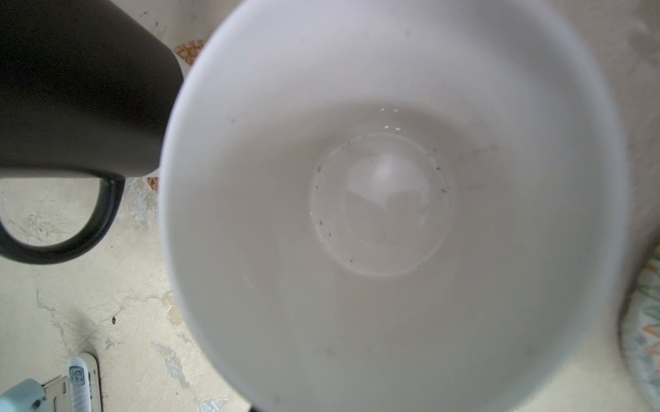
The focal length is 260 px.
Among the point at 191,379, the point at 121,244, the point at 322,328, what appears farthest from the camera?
the point at 121,244

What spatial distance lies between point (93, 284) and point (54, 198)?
0.307 feet

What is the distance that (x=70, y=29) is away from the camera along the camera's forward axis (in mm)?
81

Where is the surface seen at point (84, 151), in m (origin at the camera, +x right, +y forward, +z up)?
(-0.100, 0.098, 0.021)

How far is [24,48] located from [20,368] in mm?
348

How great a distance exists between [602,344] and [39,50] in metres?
0.229

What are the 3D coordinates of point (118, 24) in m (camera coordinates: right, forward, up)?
(-0.086, 0.099, 0.069)

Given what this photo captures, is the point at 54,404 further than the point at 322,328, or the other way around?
the point at 54,404

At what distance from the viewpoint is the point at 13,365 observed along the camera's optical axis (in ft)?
0.816

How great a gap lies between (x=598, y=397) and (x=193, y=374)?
0.221 m

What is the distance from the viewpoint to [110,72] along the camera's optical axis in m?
0.094

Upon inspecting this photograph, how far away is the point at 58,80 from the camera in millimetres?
80

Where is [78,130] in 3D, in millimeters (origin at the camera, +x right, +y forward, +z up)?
(-95, 91, 27)

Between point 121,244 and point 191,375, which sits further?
point 121,244

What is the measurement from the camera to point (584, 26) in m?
0.116

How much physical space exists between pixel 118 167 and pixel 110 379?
0.630ft

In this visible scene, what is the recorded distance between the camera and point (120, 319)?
201mm

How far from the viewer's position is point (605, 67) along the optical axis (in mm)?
114

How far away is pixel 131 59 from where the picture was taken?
0.332ft

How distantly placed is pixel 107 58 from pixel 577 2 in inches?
7.68

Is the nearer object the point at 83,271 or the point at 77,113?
the point at 77,113

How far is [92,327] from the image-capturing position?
211mm

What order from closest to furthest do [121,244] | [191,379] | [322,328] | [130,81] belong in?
[322,328]
[130,81]
[191,379]
[121,244]
